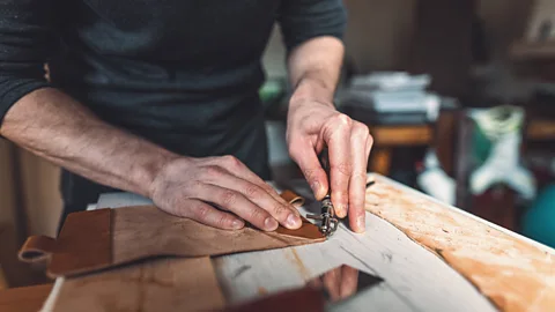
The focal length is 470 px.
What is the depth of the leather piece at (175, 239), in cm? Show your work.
Endpoints: (19, 258), (306, 219)
Real size ~ 34.9 cm
Size in pixels = sqrt((306 - 19)**2 + (258 - 219)**2) = 290 px
Distance from the camera = focal length * real size / size in pixels = 470 * 34.9 / 290 = 56.6 cm
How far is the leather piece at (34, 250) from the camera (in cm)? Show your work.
Endpoints: (20, 249), (55, 249)
Real size ~ 3.8 cm
Size in pixels = 55 - 20 = 35 px
Distance from the camera = focal length * real size / size in pixels = 470 * 3.8 / 35 = 51.0 cm
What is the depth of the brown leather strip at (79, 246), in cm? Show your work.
Endpoints: (79, 211), (79, 272)
Real size ~ 6.9 cm
Size in pixels = 272 - 211 = 61 px
Distance from the camera = focal length * real size / size in pixels = 470 * 6.9 / 61 = 53.2 cm
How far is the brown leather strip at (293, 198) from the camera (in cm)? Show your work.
Endpoints: (281, 192), (302, 204)
Real size ~ 3.9 cm
Size in pixels = sqrt((302 - 281)**2 + (204 - 192)**2) = 24 px
Distance from the camera = focal length * real size / size in pixels = 470 * 3.9 / 24 = 76.4 cm
